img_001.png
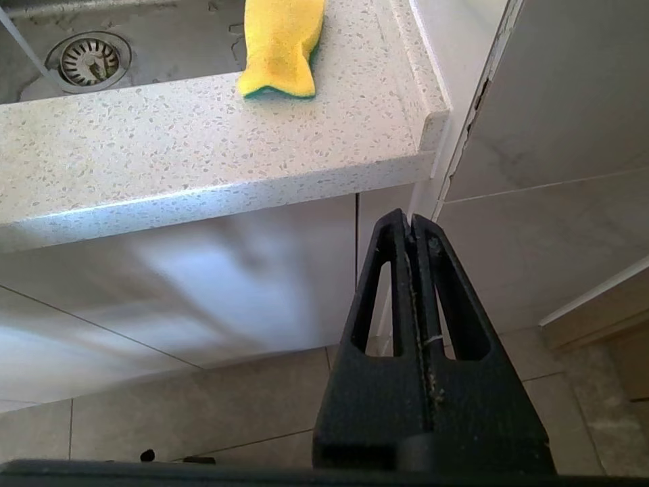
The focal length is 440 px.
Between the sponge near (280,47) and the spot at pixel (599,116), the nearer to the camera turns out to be the spot at pixel (599,116).
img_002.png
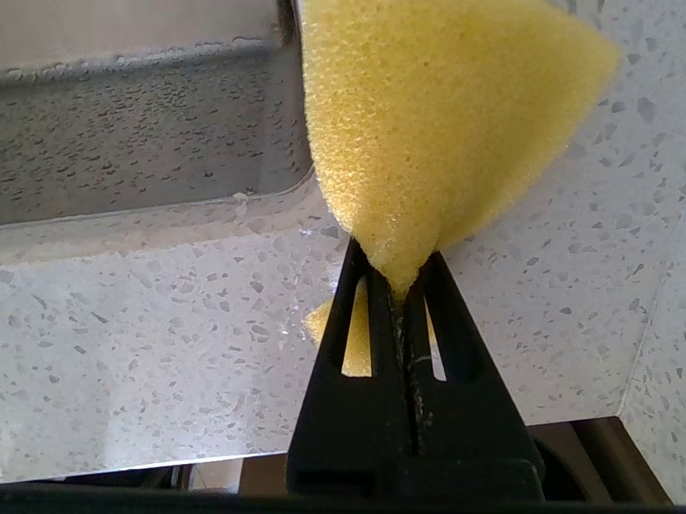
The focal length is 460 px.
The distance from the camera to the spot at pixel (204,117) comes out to 21.3 centimetres.
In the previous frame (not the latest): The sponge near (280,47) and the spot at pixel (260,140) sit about 6.9 centimetres from each other.
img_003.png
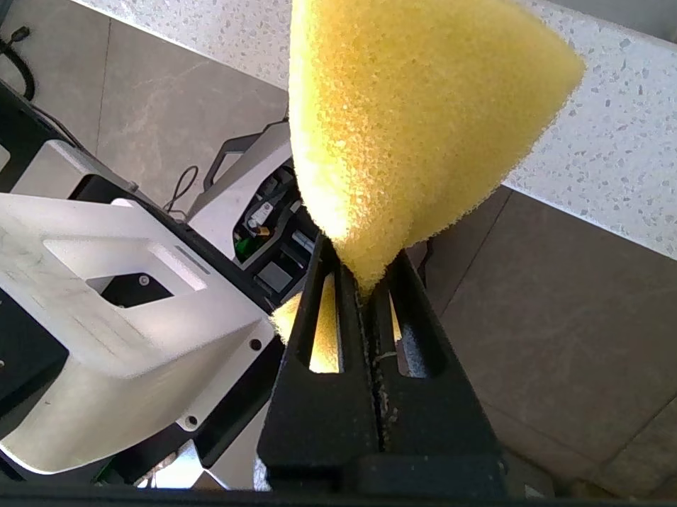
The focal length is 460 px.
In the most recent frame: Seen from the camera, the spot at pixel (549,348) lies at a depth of 126.6 centimetres.
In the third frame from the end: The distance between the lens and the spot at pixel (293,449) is 109.5 centimetres.
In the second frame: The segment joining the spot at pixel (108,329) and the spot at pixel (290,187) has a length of 7.3 centimetres.
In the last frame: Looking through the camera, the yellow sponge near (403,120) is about 8.8 centimetres away.
